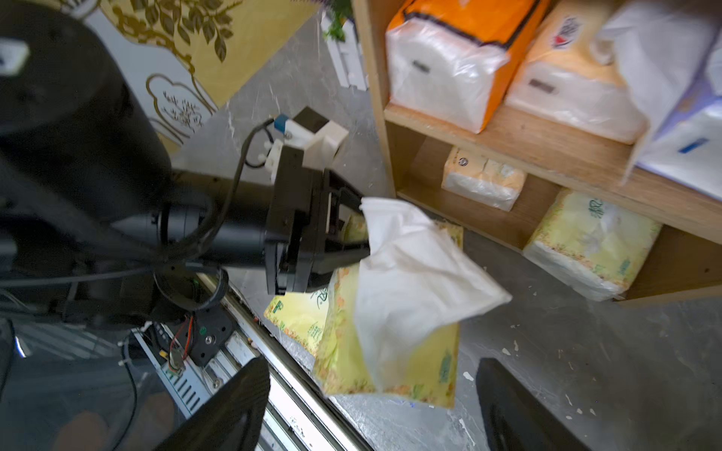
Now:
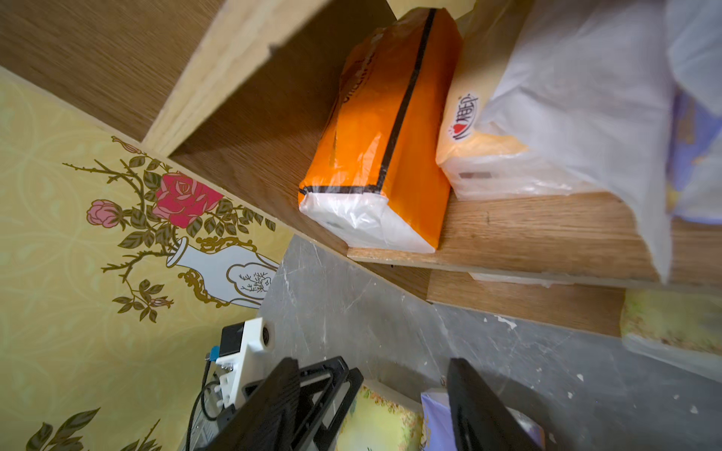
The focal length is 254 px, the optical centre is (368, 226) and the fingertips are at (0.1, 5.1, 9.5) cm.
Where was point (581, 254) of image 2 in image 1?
[575, 167]
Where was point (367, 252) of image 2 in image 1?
[408, 114]
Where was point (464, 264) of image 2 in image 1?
[496, 150]
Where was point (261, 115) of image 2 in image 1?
out of view
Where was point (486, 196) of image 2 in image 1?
[528, 109]
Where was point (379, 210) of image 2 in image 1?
[491, 68]
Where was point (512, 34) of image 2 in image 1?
out of view
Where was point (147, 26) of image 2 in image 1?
out of view
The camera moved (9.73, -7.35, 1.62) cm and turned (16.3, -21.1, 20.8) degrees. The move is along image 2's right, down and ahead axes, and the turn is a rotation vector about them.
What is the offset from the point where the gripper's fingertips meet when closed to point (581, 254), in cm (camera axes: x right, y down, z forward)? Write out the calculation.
In image 1: (575, 167)
Lens distortion: small
With the camera's turn undone = (575, 167) rotated by (-16.3, 21.1, -20.8) degrees = (729, 113)
Parallax in x = 729 - 581 = 148 px
Pixels from centre = 729 - 368 = 361 px
Depth = (focal length * move right - pixels from centre * move ahead) / parallax = (254 * 9.73 - 361 * 1.62) / 148 = (2471.42 - 584.82) / 148 = 1886.6 / 148 = 12.7 cm
Right of the camera = (x - centre x) * depth / focal length = (581 - 368) * 12.7 / 254 = 10.7 cm
Down from the camera = (y - centre y) * depth / focal length = (254 - 226) * 12.7 / 254 = 1.4 cm
From the fingertips = (right, down, depth) - fingertips = (10.7, 1.4, 12.7) - (0.1, 5.1, 9.5) = (10.6, -3.7, 3.2) cm
If I closed now, would that point be between the fingertips? no
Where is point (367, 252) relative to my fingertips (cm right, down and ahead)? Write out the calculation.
In image 1: (408, 114)
Lens distortion: small
With the camera's turn undone = (408, 114) rotated by (-16.3, 21.1, -20.8) degrees = (472, 161)
Parallax in x = 472 - 367 = 105 px
Pixels from centre = 472 - 368 = 104 px
Depth = (focal length * move right - pixels from centre * move ahead) / parallax = (254 * 9.73 - 104 * 1.62) / 105 = (2471.42 - 168.48) / 105 = 2302.94 / 105 = 21.9 cm
Right of the camera = (x - centre x) * depth / focal length = (367 - 368) * 21.9 / 254 = -0.1 cm
Down from the camera = (y - centre y) * depth / focal length = (252 - 226) * 21.9 / 254 = 2.2 cm
From the fingertips = (right, down, depth) - fingertips = (-0.1, 2.2, 21.9) - (0.1, 5.1, 9.5) = (-0.2, -2.9, 12.4) cm
If I closed now, would that point be between the fingertips? no
